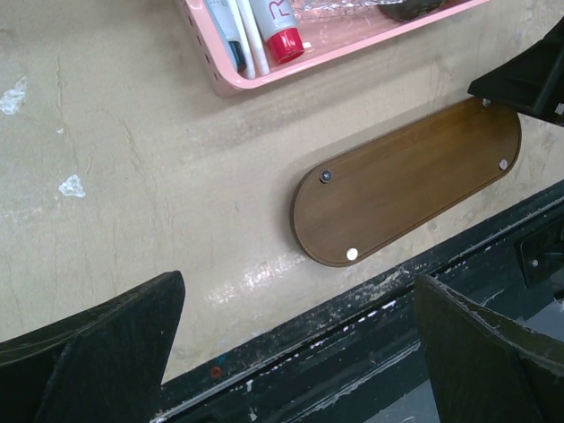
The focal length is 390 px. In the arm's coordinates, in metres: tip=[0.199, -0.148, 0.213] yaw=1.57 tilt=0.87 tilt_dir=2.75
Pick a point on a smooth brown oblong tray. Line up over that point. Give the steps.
Smooth brown oblong tray: at (415, 170)
Spot straight below the gripper: (208, 233)
Error right in the image: about 0.209 m
Error up in the image: about 0.061 m
Image right, in the arm's axes = (cos(yaw), sin(yaw)) = (cos(1.57), sin(1.57)) = (0.001, 1.000)
Image up, in the arm's axes = (-sin(yaw), cos(yaw)) = (-1.000, 0.001)
Move = error right * image right + error up * image up = 0.209 * (0.001, 1.000) + 0.061 * (-1.000, 0.001) = (-0.061, 0.209) m
Target = tip + move = (0.199, -0.148) + (-0.061, 0.209) = (0.138, 0.061) m
Length of the move = sqrt((-0.061)^2 + 0.209^2) = 0.218 m
Lined up already (within 0.02 m)? 0.218 >= 0.02, so no
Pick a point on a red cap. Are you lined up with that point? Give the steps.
Red cap: at (286, 45)
Spot straight below the gripper: (208, 233)
Error right in the image: about 0.058 m
Error up in the image: about 0.158 m
Image right, in the arm's axes = (cos(yaw), sin(yaw)) = (cos(1.57), sin(1.57)) = (0.001, 1.000)
Image up, in the arm's axes = (-sin(yaw), cos(yaw)) = (-1.000, 0.001)
Move = error right * image right + error up * image up = 0.058 * (0.001, 1.000) + 0.158 * (-1.000, 0.001) = (-0.158, 0.058) m
Target = tip + move = (0.199, -0.148) + (-0.158, 0.058) = (0.041, -0.090) m
Length of the move = sqrt((-0.158)^2 + 0.058^2) = 0.168 m
Lined up (within 0.02 m)? 0.168 >= 0.02, so no
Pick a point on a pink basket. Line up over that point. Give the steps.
Pink basket: at (336, 38)
Spot straight below the gripper: (208, 233)
Error right in the image: about 0.121 m
Error up in the image: about 0.187 m
Image right, in the arm's axes = (cos(yaw), sin(yaw)) = (cos(1.57), sin(1.57)) = (0.001, 1.000)
Image up, in the arm's axes = (-sin(yaw), cos(yaw)) = (-1.000, 0.001)
Move = error right * image right + error up * image up = 0.121 * (0.001, 1.000) + 0.187 * (-1.000, 0.001) = (-0.187, 0.121) m
Target = tip + move = (0.199, -0.148) + (-0.187, 0.121) = (0.012, -0.027) m
Length of the move = sqrt((-0.187)^2 + 0.121^2) = 0.223 m
Lined up already (within 0.02 m)? 0.223 >= 0.02, so no
